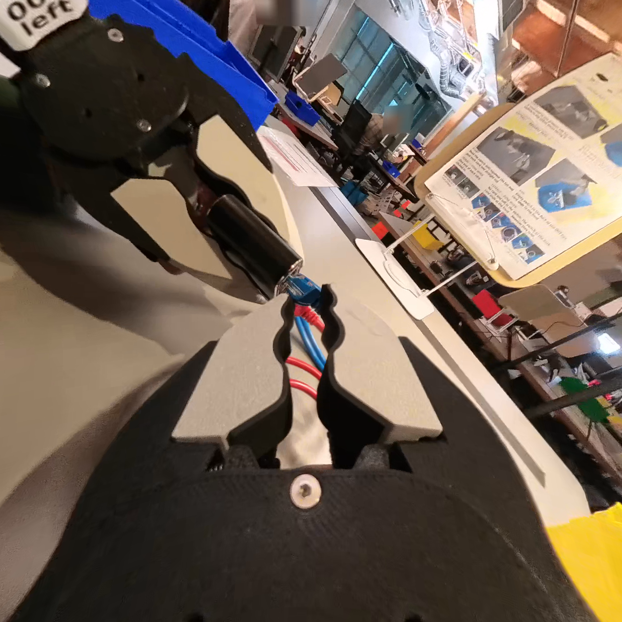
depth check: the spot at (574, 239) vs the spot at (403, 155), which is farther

spot at (403, 155)

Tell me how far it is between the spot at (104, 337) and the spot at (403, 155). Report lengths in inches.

205.6

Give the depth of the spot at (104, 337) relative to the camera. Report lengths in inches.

6.8

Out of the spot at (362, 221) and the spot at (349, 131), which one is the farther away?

spot at (349, 131)

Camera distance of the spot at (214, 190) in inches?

6.1

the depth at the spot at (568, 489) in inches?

19.2

